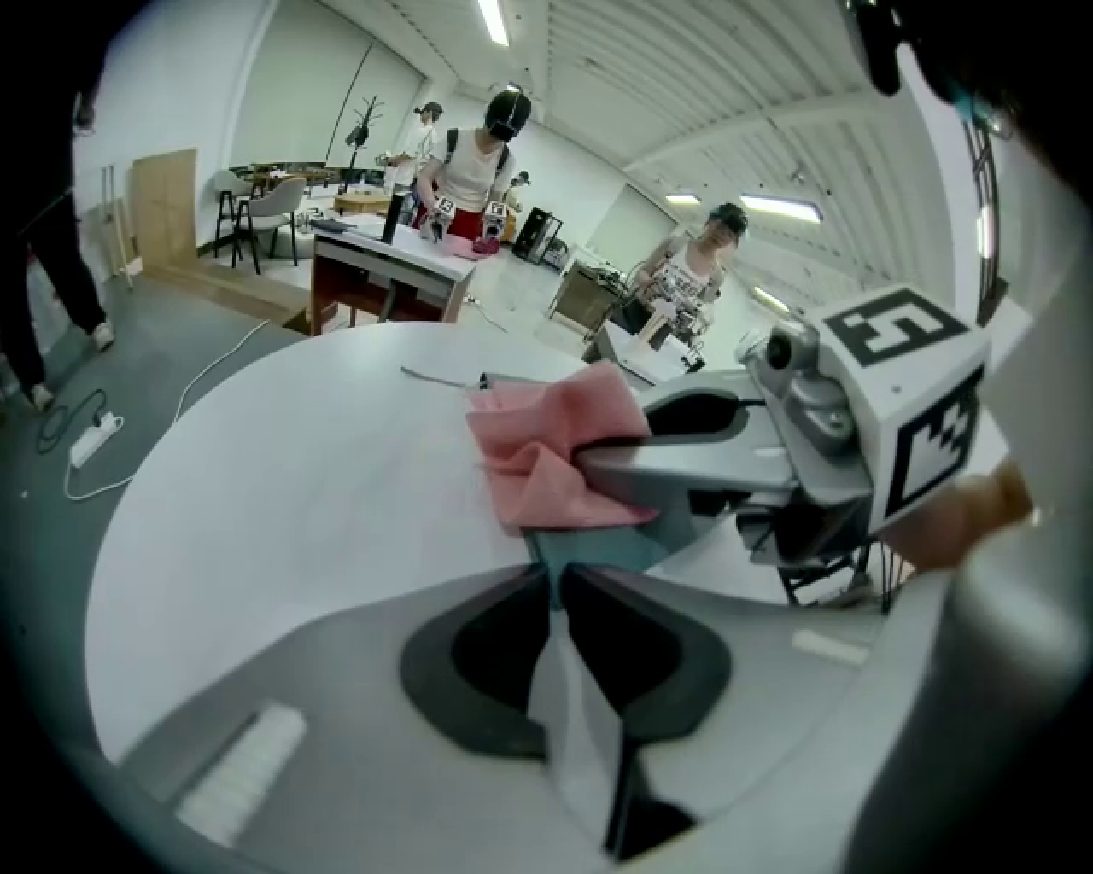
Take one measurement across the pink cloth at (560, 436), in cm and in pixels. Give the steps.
Physical size: about 7.3 cm
Endpoints: (550, 385), (579, 528)
Size in pixels = sqrt((579 - 550)^2 + (528 - 385)^2) = 146 px
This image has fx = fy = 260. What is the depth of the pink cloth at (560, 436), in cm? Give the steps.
Depth = focal length * physical size / size in pixels = 260 * 7.3 / 146 = 13.0 cm
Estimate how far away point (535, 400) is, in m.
0.128
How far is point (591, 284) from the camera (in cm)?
282.4
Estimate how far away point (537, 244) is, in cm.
460.2
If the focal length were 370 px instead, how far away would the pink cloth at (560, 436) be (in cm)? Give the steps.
Depth = focal length * physical size / size in pixels = 370 * 7.3 / 146 = 18.5 cm
